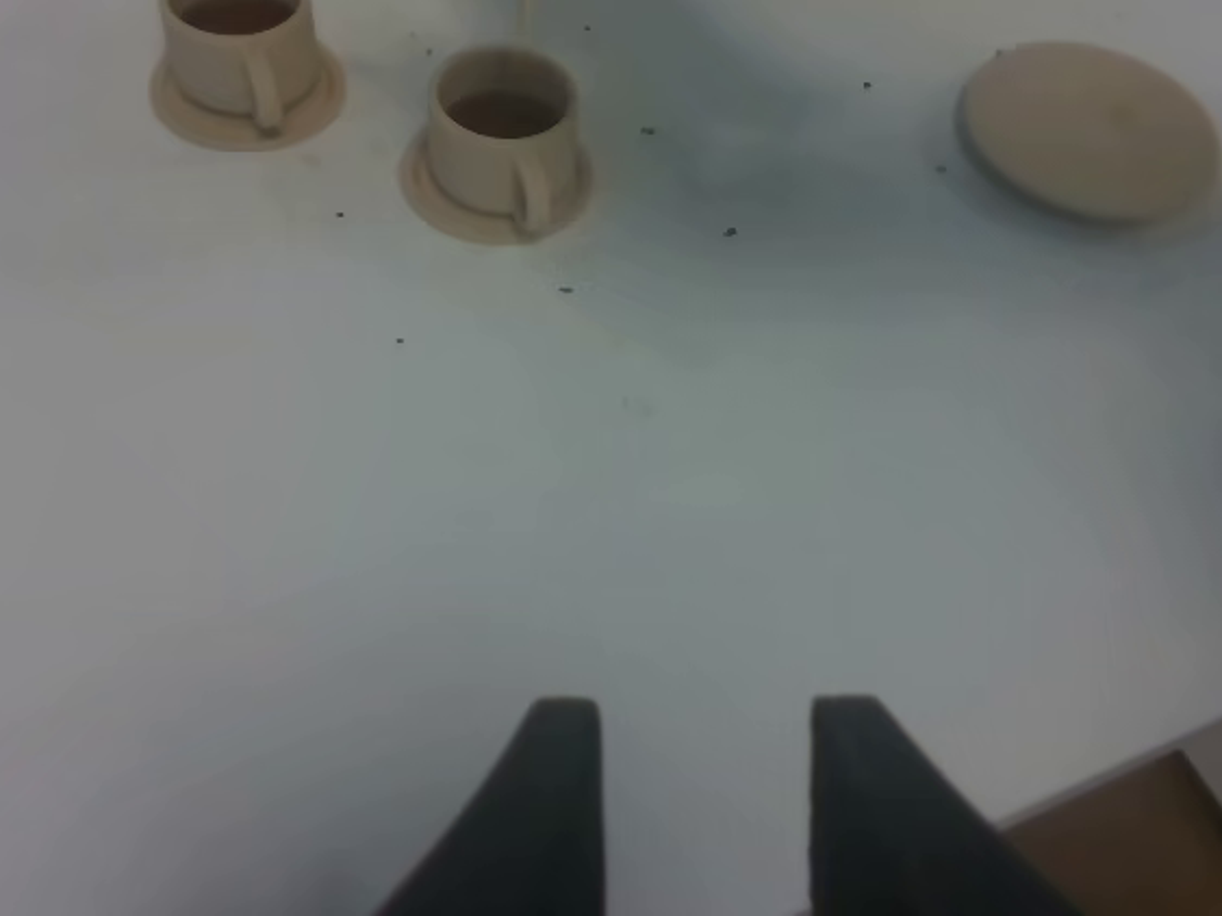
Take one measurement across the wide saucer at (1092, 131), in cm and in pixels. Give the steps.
Real size ≈ 10.9 cm
Edge pixels: (961, 91), (1220, 177)
Size in the image = √((1220 - 961)² + (177 - 91)²) = 273 px
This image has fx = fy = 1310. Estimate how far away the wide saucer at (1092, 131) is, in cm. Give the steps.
Distance = focal length · real size / size in the image = 1310 · 10.9 / 273 = 52.3 cm
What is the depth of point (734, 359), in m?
0.450
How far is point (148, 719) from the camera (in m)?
0.349
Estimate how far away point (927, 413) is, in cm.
44.5
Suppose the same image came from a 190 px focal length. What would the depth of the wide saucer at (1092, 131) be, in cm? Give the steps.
Distance = focal length · real size / size in the image = 190 · 10.9 / 273 = 7.6 cm
